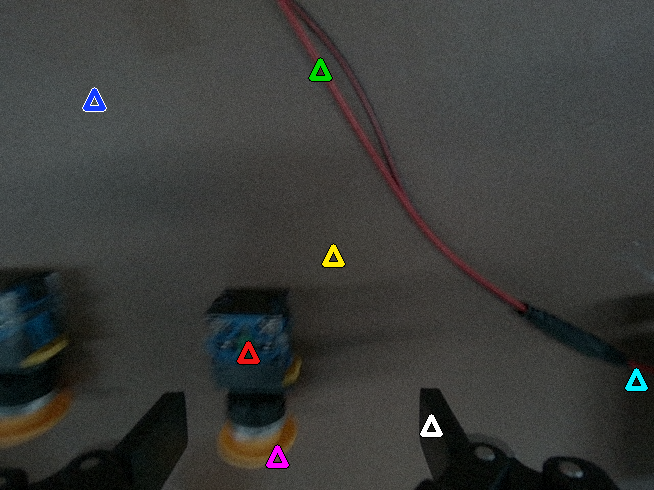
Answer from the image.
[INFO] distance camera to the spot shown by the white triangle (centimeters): 13.1
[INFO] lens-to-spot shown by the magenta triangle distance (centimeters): 19.1
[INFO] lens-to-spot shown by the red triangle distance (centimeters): 17.3
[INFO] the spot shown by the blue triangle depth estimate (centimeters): 16.6
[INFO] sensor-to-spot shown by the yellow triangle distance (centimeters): 18.5
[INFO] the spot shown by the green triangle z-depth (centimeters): 15.8
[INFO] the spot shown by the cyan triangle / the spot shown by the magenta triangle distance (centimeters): 18.4
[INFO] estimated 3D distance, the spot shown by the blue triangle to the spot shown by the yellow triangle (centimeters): 12.2
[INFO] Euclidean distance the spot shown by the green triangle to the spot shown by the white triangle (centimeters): 13.9
